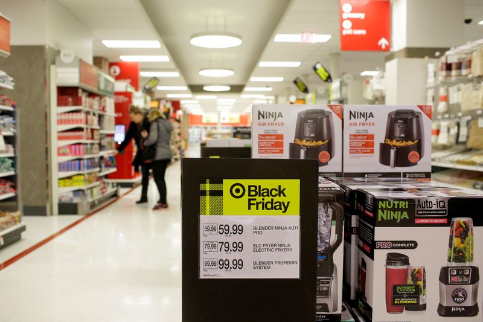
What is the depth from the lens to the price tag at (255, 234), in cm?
115.5
